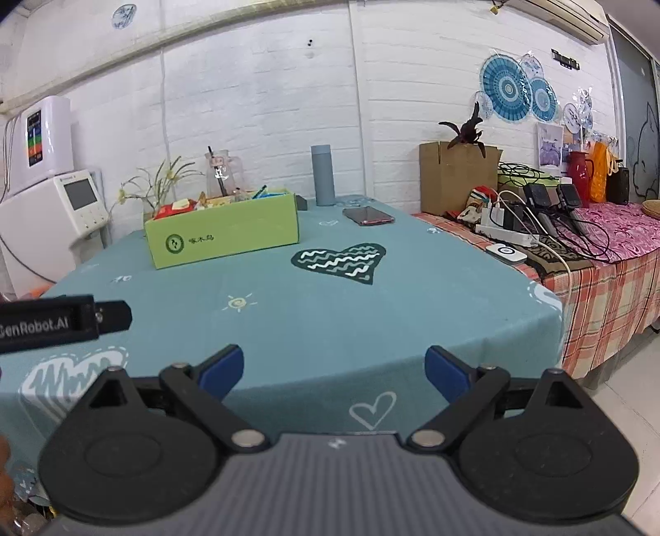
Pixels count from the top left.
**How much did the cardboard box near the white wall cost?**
I can't tell the cost of the cardboard box from the photo.

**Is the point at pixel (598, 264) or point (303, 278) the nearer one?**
Point (303, 278).

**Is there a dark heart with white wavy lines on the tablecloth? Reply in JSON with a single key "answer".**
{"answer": "yes"}

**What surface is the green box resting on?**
The green box is on a table covered with a blue-green tablecloth.

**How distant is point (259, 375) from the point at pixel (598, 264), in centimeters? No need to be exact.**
81cm.

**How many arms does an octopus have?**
Eight arms

